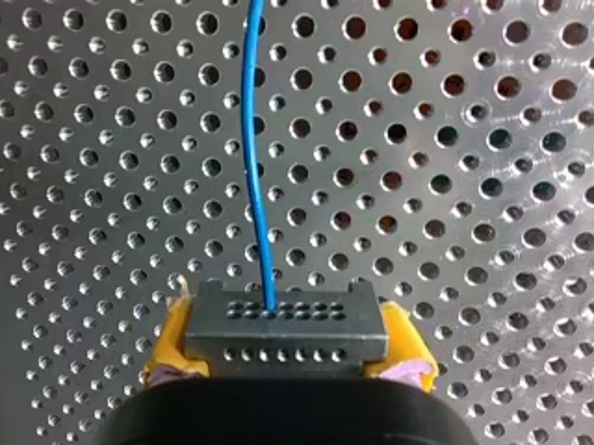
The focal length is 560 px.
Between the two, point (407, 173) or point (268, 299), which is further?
point (407, 173)

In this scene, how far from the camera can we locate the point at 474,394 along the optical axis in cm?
26.9

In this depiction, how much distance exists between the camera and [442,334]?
264mm

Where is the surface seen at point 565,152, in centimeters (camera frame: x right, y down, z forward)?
(10.6, -2.7, 22.6)

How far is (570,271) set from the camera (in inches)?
9.51

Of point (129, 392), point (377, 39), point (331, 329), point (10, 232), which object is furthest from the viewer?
point (129, 392)

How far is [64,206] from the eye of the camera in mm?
273

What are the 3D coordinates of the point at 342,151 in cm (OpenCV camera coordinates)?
(1.9, -3.1, 24.1)

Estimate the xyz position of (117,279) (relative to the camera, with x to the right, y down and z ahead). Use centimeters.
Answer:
(-9.2, 2.9, 28.3)

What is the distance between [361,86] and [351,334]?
14.5 cm

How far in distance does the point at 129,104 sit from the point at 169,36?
0.036 meters

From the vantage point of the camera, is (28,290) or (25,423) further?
(25,423)

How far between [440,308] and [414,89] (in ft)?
0.326

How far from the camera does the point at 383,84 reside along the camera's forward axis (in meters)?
0.229

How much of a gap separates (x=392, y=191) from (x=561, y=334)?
10.0 centimetres

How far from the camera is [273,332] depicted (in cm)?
11.0

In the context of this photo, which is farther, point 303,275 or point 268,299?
point 303,275

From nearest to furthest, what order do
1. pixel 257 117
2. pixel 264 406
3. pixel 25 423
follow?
pixel 264 406 → pixel 257 117 → pixel 25 423

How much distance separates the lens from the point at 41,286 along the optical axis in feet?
0.959

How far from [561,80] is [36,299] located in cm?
27.3

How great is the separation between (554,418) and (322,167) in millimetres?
162

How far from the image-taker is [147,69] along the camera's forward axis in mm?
243

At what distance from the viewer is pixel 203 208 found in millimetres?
261
